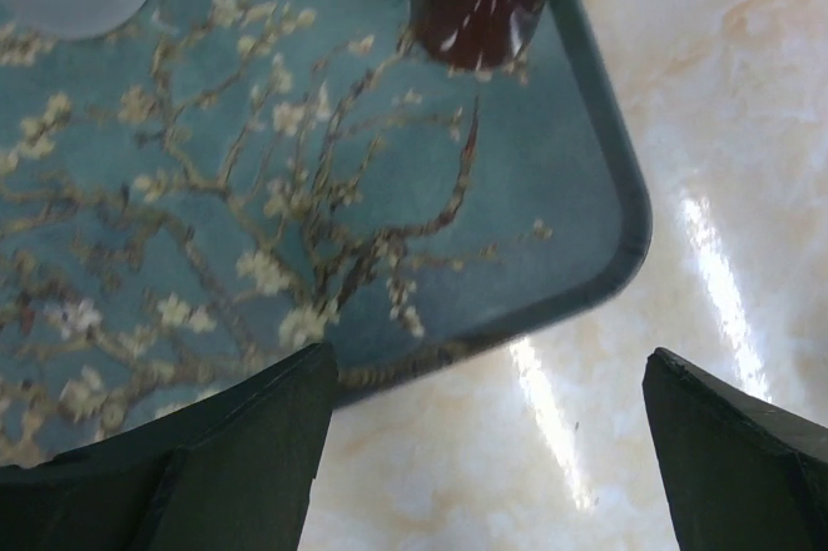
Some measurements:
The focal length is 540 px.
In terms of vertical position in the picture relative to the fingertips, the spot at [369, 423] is further down.
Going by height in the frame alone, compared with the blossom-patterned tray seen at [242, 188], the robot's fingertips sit lower.
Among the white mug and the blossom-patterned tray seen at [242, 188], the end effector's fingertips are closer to the blossom-patterned tray.
